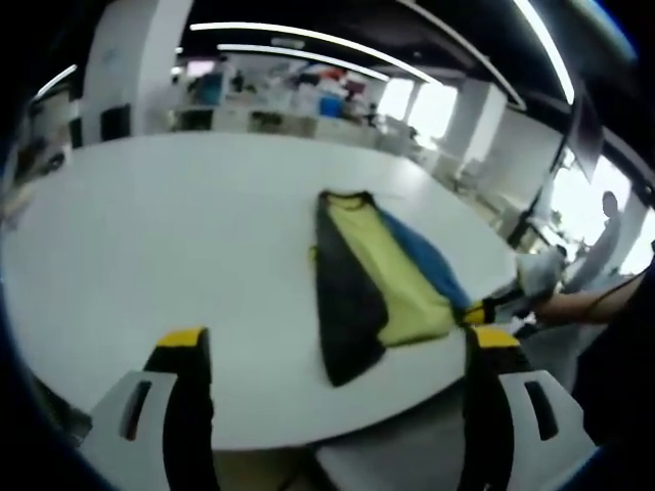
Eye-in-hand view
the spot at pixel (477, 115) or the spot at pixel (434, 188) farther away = spot at pixel (477, 115)
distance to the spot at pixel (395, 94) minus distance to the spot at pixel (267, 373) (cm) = 612
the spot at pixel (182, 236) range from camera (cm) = 33
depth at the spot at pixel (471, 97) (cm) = 315
